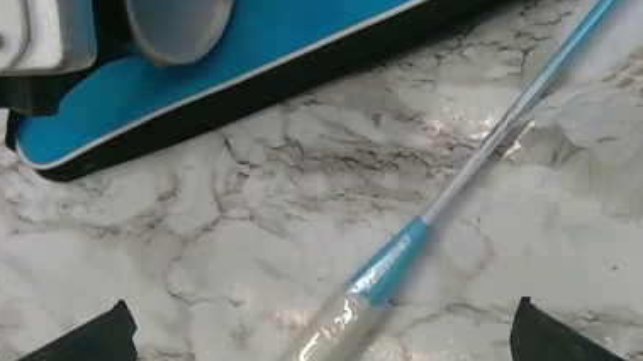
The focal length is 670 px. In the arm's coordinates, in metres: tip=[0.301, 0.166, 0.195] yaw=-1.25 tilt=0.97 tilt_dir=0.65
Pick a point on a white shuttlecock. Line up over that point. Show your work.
White shuttlecock: pixel (606, 131)
Spot straight below the gripper: (503, 279)
Error right in the picture ≈ 0.051 m
Error up in the picture ≈ 0.057 m
Picture right, in the arm's axes = (cos(yaw), sin(yaw)) = (cos(-1.25), sin(-1.25)) = (0.315, -0.949)
Picture up, in the arm's axes = (-sin(yaw), cos(yaw)) = (0.949, 0.315)
Move = error right · picture right + error up · picture up = 0.051 · (0.315, -0.949) + 0.057 · (0.949, 0.315) = (0.070, -0.030) m
New position = tip + move = (0.301, 0.166) + (0.070, -0.030) = (0.371, 0.136) m
Distance to move = √(0.070² + (-0.030)²) = 0.076 m
Lined up to begin with (within 0.02 m)? 0.076 ≥ 0.02, so no
